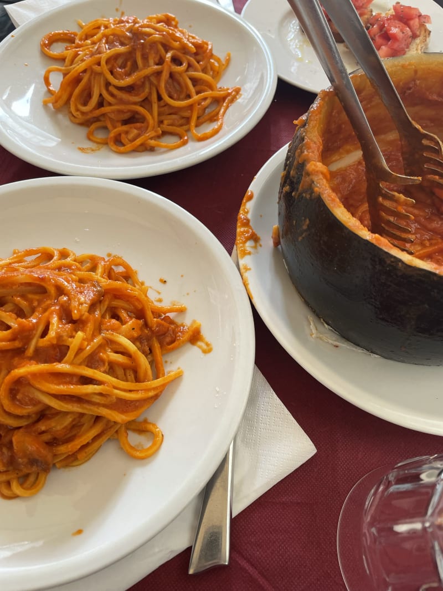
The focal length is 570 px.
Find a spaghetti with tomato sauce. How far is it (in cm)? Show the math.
Position in the image: (138, 82)
Endpoints: (42, 51), (233, 100)
Size in pixels = √((233 − 42)² + (100 − 51)²) = 197 px
True size ≈ 18.9 cm
Depth = focal length × true size ÷ size in pixels = 570 × 18.9 ÷ 197 = 54.7 cm
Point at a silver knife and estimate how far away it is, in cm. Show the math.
Position in the image: (215, 519)
Endpoints: (204, 569), (232, 441)
Size in pixels = √((232 − 204)² + (569 − 441)²) = 131 px
True size ≈ 7.3 cm
Depth = focal length × true size ÷ size in pixels = 570 × 7.3 ÷ 131 = 31.8 cm
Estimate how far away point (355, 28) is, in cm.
34.9
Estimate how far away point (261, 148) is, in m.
0.53
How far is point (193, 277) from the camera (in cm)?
40.0
